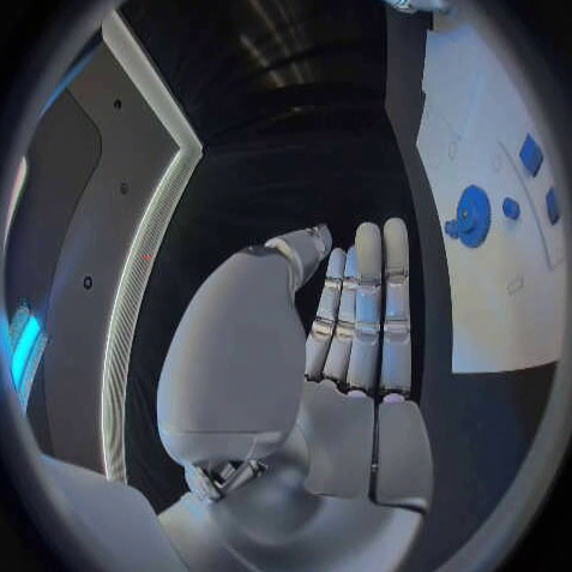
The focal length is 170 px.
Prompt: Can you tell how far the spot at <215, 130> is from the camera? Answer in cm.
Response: 138.8 centimeters

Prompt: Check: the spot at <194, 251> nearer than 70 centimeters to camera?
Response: no

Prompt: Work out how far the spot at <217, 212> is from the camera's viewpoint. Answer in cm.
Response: 106.0 centimeters

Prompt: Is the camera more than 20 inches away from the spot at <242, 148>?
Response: yes

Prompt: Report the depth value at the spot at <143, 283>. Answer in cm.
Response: 117.7 centimeters

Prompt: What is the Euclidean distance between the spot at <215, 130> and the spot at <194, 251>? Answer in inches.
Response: 48.7 inches

